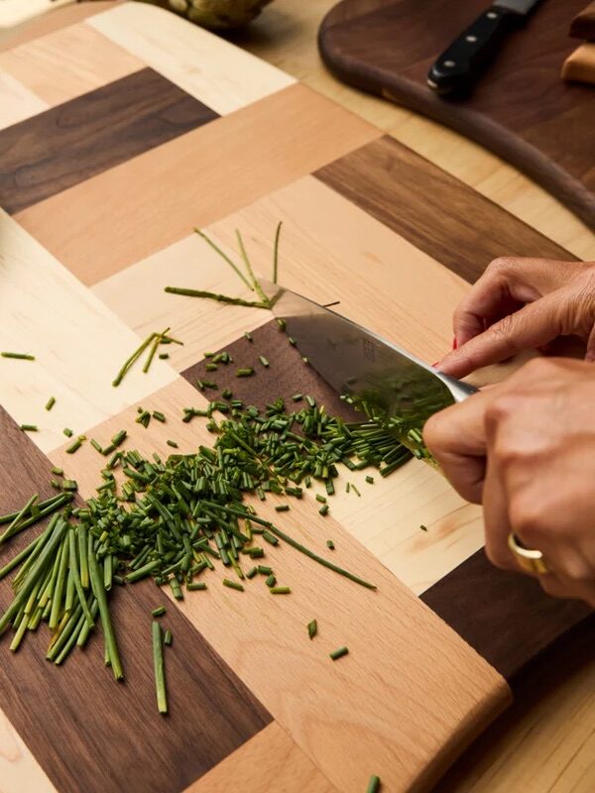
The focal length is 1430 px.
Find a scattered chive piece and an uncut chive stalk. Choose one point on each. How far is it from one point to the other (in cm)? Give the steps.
Scattered chive piece: pixel (159, 668), depth ≈ 84.1 cm
Uncut chive stalk: pixel (105, 618), depth ≈ 85.8 cm
Difference across the image ≈ 4.3 cm
Depth difference = 85.8 - 84.1 = 1.7 cm
Straight-line distance = √(difference across the image² + depth difference²) = √(4.3² + 1.7²) = 4.6 cm
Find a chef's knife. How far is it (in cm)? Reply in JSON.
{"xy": [364, 363], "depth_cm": 93.5}
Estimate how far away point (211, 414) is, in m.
0.957
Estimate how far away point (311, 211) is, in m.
1.104
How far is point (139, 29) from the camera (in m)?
1.289
